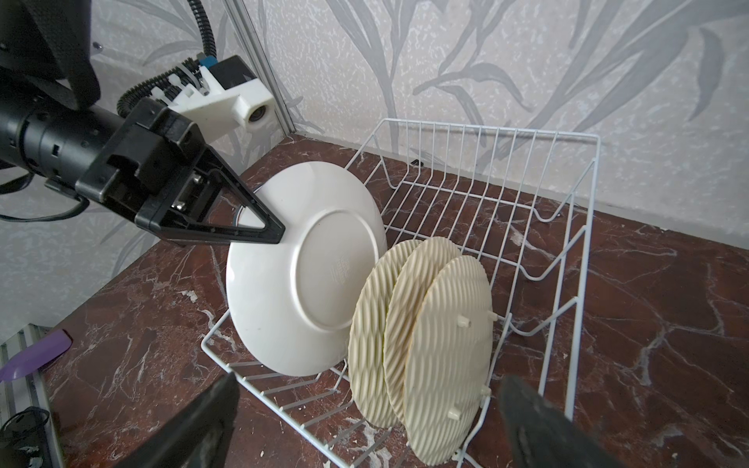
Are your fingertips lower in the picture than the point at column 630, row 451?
no
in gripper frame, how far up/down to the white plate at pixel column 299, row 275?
down 3.9 cm
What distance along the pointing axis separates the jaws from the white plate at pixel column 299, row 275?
12.2 cm
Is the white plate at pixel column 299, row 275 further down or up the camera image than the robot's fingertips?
up
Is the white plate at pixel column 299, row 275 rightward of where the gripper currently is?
no
